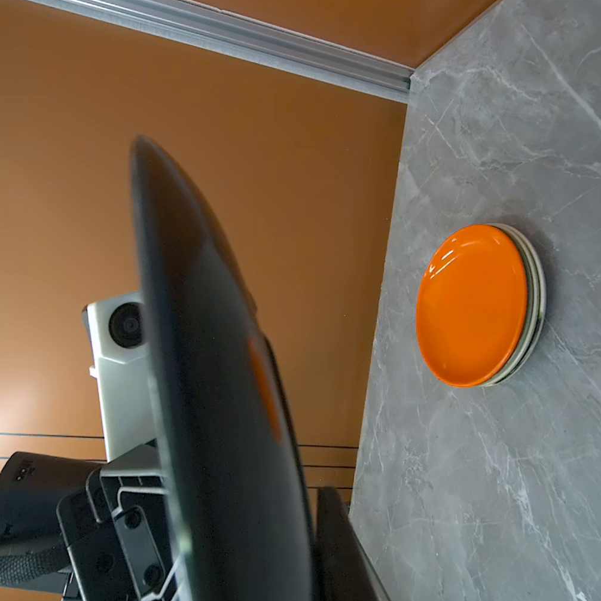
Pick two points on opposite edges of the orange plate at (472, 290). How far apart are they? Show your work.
Physical span ~ 15.0 cm
Opposite edges: (472, 225), (472, 386)
Span in pixels = 386 - 225 = 161 px
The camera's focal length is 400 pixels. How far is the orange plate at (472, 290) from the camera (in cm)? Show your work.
Depth = focal length * physical span / span in pixels = 400 * 15.0 / 161 = 37.3 cm
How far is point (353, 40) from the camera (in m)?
0.64
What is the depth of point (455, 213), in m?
0.49
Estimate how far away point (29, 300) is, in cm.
61.0
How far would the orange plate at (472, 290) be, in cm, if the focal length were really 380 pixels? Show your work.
Depth = focal length * physical span / span in pixels = 380 * 15.0 / 161 = 35.4 cm
